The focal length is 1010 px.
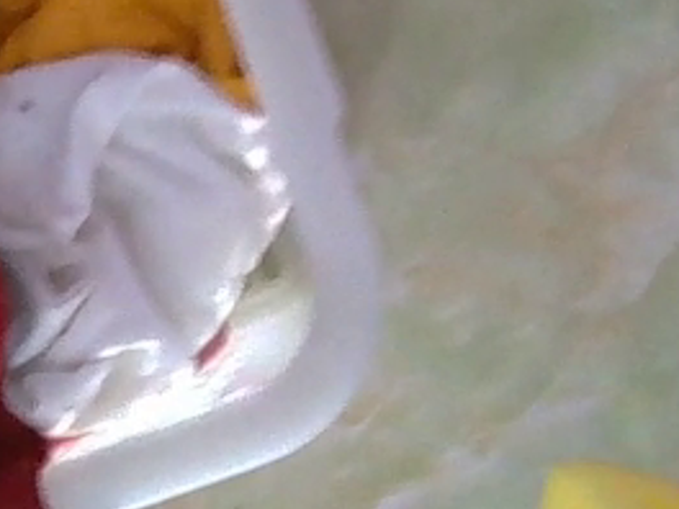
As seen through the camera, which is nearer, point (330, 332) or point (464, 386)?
point (330, 332)

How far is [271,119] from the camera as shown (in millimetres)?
218

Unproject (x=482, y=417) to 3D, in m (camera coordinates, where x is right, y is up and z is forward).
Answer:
(0.040, -0.046, 0.307)

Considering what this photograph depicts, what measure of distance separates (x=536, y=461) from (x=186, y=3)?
0.537ft

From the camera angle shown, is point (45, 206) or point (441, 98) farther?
point (441, 98)

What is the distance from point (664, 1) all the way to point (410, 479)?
0.159m

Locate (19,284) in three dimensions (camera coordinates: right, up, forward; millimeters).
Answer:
(-76, -7, 233)

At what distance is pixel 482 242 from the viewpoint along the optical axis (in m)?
0.309

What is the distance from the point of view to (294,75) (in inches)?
8.56

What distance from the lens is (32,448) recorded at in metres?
0.233

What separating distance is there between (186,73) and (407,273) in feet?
0.353

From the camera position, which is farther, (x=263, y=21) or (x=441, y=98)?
(x=441, y=98)

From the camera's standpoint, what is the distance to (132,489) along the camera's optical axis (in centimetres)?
21.6

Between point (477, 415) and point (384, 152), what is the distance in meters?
0.083

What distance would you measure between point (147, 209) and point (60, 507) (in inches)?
2.87

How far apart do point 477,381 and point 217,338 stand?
0.263 feet

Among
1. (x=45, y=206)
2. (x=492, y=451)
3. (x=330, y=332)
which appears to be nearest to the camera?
(x=330, y=332)

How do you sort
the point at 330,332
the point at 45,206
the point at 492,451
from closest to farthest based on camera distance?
the point at 330,332 → the point at 45,206 → the point at 492,451

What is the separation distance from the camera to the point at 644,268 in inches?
11.74

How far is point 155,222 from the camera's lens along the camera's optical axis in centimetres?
24.9

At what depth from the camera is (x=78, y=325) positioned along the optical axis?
0.237 meters

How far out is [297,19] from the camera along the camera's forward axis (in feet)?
0.716

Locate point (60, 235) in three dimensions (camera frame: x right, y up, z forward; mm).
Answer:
(-67, 4, 237)
